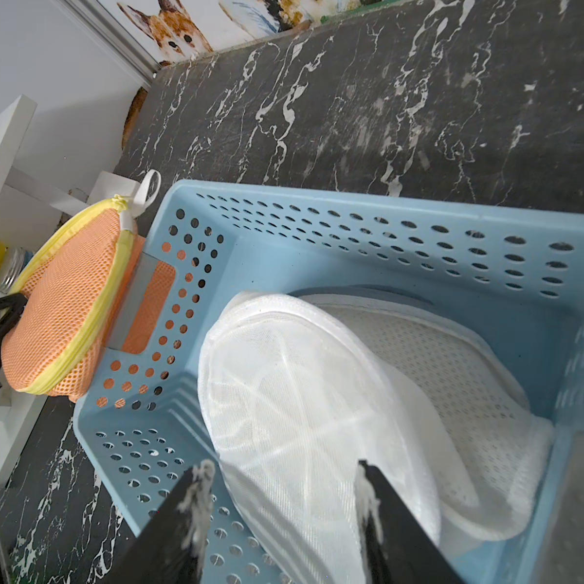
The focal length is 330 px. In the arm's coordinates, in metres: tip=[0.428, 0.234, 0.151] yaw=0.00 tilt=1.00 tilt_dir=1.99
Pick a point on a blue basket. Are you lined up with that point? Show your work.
Blue basket: pixel (564, 284)
Going straight down, the gripper lands at: (405, 466)
Offset right in the image ≈ 0.093 m
Offset up in the image ≈ 0.074 m
Image right, in the arm's axes = (cos(yaw), sin(yaw)) = (cos(0.00), sin(0.00)) = (1.000, 0.000)
Image up, in the arm's axes = (-sin(yaw), cos(yaw)) = (0.000, 1.000)
Move = offset right × image right + offset up × image up = 0.093 × (1.000, 0.000) + 0.074 × (0.000, 1.000) = (0.093, 0.074) m
New position = tip + move = (0.428, 0.234) + (0.093, 0.074) = (0.521, 0.308) m
Distance to move = √(0.093² + 0.074²) = 0.119 m
Lined up (within 0.02 m)? 0.119 ≥ 0.02, so no
